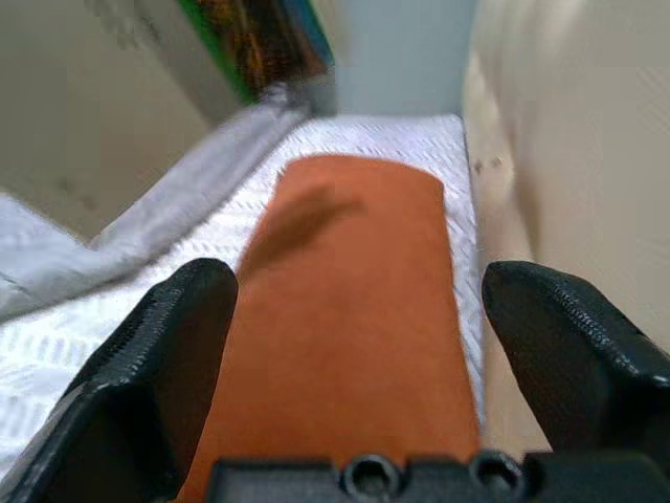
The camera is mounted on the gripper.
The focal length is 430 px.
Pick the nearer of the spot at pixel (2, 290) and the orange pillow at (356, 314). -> The orange pillow at (356, 314) is closest.
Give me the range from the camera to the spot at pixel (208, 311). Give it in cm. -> 8.4 cm.
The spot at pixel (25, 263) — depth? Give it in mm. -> It's 520 mm away.
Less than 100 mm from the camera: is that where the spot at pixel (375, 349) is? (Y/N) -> N
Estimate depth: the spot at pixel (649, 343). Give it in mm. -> The spot at pixel (649, 343) sits about 64 mm away.
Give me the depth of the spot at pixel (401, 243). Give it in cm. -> 39.1 cm from the camera.
